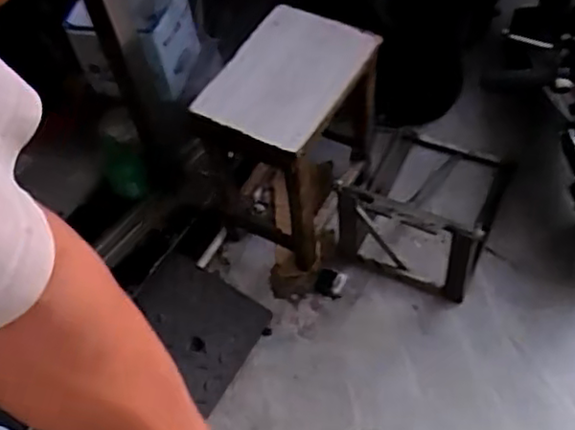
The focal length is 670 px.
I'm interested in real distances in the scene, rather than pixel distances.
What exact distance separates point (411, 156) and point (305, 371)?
58.0 centimetres

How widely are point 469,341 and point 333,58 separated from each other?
60.2cm

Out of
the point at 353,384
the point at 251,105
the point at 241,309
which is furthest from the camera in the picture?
the point at 241,309

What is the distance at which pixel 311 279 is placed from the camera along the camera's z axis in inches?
56.57

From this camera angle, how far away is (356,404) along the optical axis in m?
1.27

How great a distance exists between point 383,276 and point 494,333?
24.1 centimetres

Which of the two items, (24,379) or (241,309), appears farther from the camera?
(241,309)

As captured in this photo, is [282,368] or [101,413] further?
[282,368]

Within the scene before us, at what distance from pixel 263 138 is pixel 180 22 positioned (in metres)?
0.39

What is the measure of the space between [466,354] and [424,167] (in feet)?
1.54

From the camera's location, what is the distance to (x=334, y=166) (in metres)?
1.57

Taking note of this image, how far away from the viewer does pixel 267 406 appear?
1.29 meters

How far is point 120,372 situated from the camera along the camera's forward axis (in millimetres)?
358

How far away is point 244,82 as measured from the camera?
1.19m

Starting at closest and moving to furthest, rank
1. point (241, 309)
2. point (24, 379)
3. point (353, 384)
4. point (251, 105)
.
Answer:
point (24, 379)
point (251, 105)
point (353, 384)
point (241, 309)

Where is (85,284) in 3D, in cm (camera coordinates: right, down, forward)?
(-10.4, 3.6, 34.0)

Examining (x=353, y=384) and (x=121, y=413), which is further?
(x=353, y=384)

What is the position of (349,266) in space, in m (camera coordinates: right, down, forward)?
(0.129, 0.109, 1.417)

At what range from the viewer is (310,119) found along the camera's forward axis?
1.15m

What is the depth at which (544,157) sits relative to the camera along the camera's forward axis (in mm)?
1389

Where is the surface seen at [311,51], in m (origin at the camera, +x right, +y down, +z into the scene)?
(0.044, -0.298, 1.231)

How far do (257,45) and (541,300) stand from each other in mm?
744

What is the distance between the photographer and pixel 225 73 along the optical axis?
1191mm
